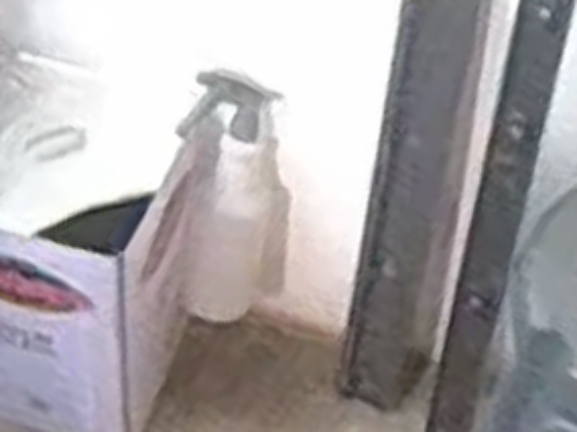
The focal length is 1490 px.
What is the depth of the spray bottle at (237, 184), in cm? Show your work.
Endpoints: (226, 69), (237, 322)
Physical span: about 28.3 cm
Span in pixels = sqrt((237 - 226)^2 + (322 - 69)^2) = 253 px
Depth = focal length * physical span / span in pixels = 1490 * 28.3 / 253 = 166.7 cm
